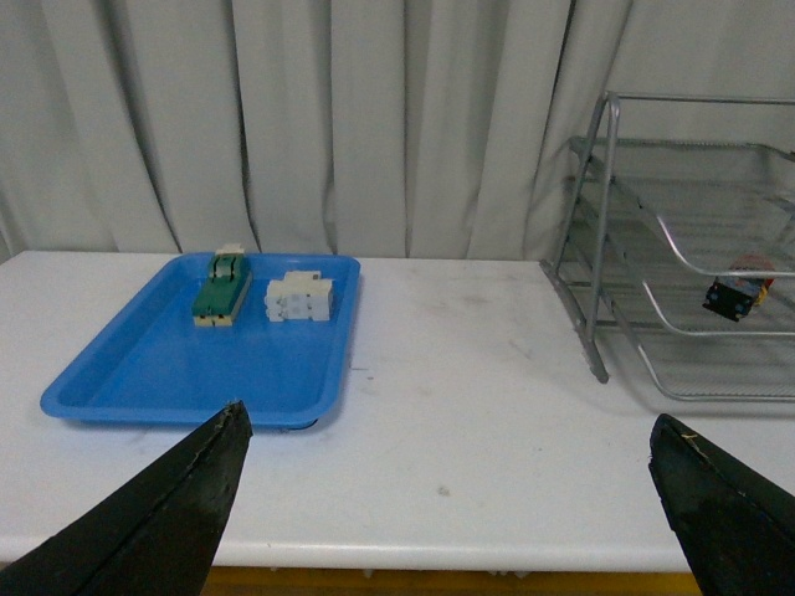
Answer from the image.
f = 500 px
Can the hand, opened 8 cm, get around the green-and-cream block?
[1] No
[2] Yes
2
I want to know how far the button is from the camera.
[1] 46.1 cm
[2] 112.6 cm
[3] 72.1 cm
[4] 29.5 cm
1
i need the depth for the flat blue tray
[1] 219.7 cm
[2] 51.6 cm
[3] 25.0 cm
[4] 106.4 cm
2
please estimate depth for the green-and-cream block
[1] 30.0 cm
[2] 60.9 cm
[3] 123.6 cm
2
